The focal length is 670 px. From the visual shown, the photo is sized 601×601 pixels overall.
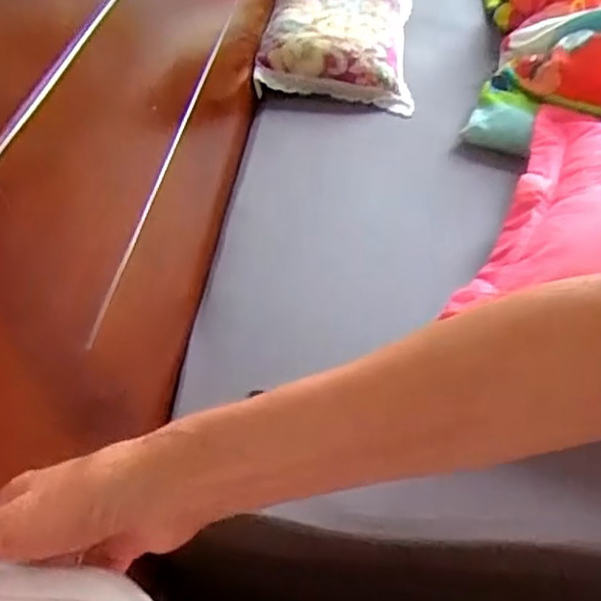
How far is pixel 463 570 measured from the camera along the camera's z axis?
21.08 inches

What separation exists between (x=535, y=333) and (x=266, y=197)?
56.6 centimetres

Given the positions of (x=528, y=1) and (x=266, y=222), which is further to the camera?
(x=528, y=1)

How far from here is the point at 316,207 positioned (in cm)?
81.5

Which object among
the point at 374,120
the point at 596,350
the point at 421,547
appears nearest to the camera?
the point at 596,350

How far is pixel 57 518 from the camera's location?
0.934 ft

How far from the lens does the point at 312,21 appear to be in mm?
1033

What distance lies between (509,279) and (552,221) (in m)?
0.09

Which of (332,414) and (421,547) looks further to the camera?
(421,547)

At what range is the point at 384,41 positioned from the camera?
1.03m

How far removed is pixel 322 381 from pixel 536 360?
88 mm

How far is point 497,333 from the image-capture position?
264 millimetres

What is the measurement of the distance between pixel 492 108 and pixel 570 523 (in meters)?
0.59

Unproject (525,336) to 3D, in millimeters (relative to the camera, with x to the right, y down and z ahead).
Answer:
(89, 14, 260)

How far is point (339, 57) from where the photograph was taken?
969mm

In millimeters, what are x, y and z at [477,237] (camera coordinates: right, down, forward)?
(226, -81, 841)

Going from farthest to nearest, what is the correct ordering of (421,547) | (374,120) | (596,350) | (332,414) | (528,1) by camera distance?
1. (528,1)
2. (374,120)
3. (421,547)
4. (332,414)
5. (596,350)

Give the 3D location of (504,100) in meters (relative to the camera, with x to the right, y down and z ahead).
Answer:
(0.292, -0.286, 0.932)

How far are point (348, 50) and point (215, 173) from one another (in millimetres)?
331

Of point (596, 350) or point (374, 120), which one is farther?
point (374, 120)

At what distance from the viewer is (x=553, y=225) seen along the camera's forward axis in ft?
2.17

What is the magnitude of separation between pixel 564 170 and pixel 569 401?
0.58 m

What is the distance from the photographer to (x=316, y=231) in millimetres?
802
